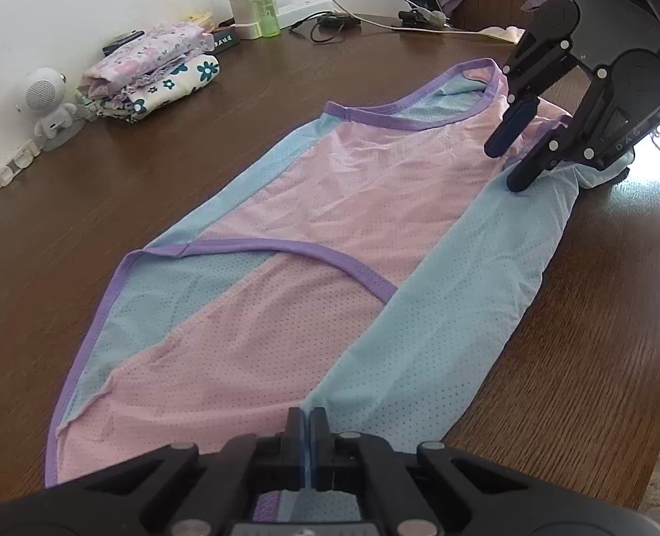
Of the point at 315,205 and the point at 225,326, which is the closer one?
the point at 225,326

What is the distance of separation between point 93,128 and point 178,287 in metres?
0.403

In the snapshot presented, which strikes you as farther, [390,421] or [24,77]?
[24,77]

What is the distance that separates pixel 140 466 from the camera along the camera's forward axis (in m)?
0.073

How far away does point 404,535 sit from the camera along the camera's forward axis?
53 millimetres

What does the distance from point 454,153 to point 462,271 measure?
125 millimetres

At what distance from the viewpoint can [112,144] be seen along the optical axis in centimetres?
40.1

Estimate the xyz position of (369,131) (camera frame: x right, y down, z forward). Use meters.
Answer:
(0.034, -0.116, 0.312)

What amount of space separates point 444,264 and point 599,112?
14.0 centimetres

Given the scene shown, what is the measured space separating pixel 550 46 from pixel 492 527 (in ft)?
0.940

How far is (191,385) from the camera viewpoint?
0.599 ft

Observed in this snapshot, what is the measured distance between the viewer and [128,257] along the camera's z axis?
0.794ft

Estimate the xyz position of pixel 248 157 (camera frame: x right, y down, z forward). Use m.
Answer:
(-0.068, -0.097, 0.319)

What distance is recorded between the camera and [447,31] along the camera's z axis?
0.529 m

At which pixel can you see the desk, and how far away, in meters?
[21, 263], 0.287 meters

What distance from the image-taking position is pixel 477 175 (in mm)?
267

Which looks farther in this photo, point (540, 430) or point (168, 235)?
point (168, 235)

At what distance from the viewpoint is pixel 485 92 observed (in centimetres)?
34.6
